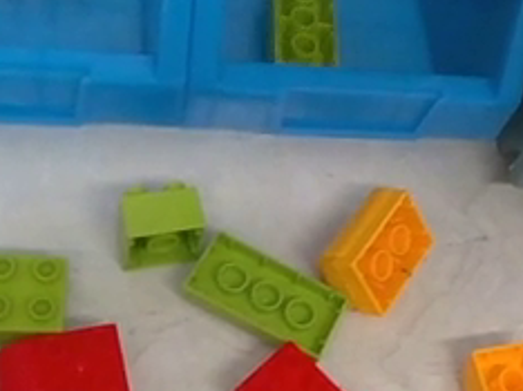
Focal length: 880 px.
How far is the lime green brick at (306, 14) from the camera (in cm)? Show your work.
Actual size ≈ 3.0 cm
Edge pixels: (273, 14), (334, 14)
Size in the image = 334 - 273 = 61 px
Depth = focal length * actual size / size in the image = 880 * 3.0 / 61 = 43.3 cm
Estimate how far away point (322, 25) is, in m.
0.438
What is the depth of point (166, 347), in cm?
35.6
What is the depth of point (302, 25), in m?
0.434
